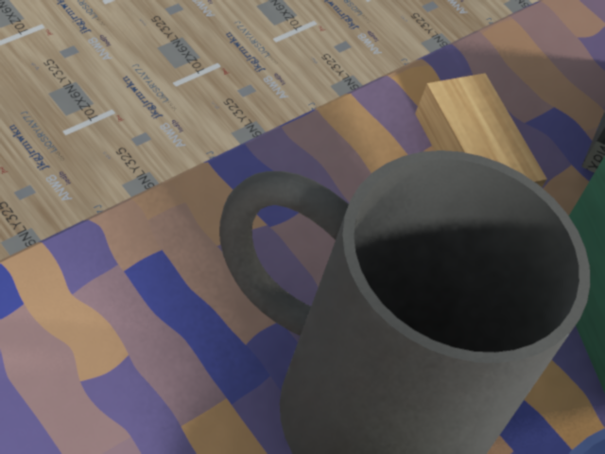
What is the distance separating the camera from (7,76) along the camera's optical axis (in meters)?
1.63

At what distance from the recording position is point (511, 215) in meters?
0.37

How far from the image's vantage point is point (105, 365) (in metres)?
0.41

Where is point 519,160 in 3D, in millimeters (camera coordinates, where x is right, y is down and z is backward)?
(78, -24, -470)

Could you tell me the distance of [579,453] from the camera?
396mm

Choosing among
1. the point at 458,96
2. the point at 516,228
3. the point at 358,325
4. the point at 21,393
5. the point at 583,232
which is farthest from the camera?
the point at 458,96

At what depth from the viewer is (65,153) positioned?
61.93 inches

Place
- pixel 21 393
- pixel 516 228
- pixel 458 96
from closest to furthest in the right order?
pixel 516 228 < pixel 21 393 < pixel 458 96

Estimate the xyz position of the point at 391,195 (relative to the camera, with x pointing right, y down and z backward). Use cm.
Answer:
(2.5, -0.9, -36.7)

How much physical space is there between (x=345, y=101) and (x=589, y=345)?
130 mm

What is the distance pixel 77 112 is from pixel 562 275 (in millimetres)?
1313

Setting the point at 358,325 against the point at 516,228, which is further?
the point at 516,228

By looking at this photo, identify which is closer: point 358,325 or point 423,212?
point 358,325

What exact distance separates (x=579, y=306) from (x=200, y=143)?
4.277 feet

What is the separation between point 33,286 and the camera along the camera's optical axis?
422 mm

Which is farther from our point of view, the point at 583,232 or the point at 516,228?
the point at 583,232

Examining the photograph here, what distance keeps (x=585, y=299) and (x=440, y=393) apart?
4.6 cm

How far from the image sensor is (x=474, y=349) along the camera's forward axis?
41.7 centimetres

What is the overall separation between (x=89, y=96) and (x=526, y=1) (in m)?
0.67

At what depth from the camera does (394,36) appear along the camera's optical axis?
70.79 inches

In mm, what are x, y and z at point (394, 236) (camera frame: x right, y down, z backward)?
(28, 3, -389)

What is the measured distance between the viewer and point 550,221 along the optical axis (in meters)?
0.36

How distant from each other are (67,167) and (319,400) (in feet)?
4.03
